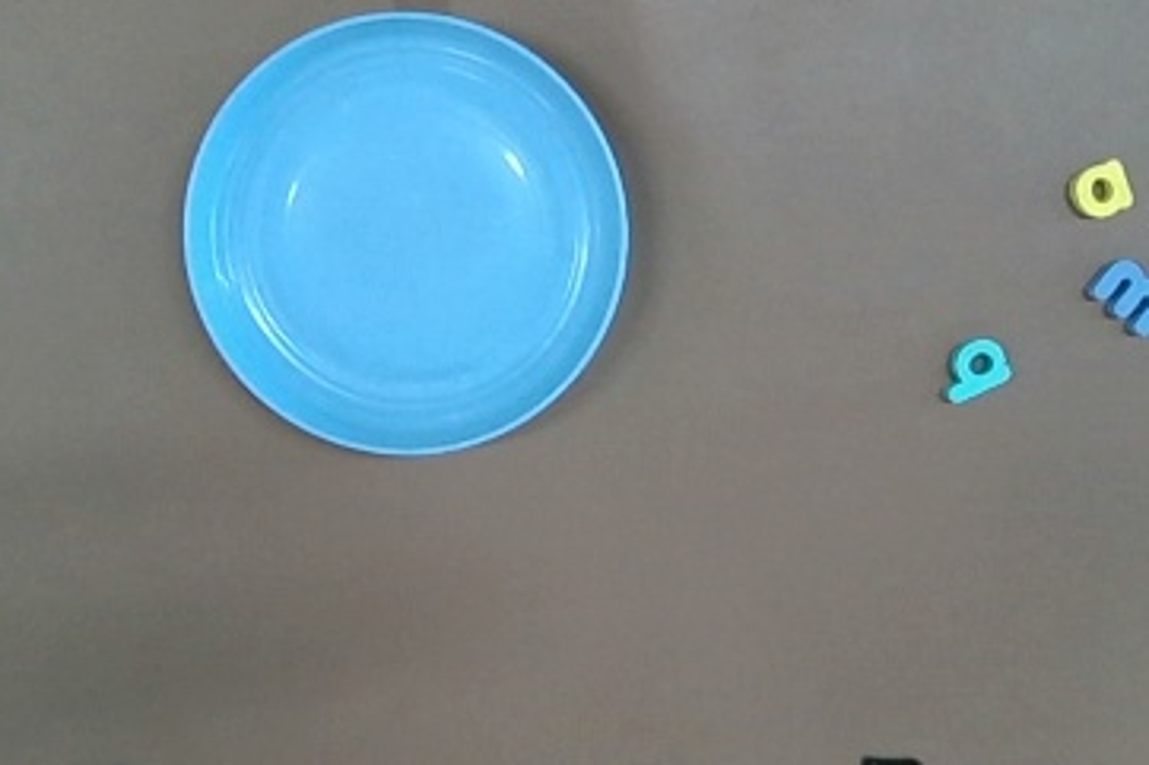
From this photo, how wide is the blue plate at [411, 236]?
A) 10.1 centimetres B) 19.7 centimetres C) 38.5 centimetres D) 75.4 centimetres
B
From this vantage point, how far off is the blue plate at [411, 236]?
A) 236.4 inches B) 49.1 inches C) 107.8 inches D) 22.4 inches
D
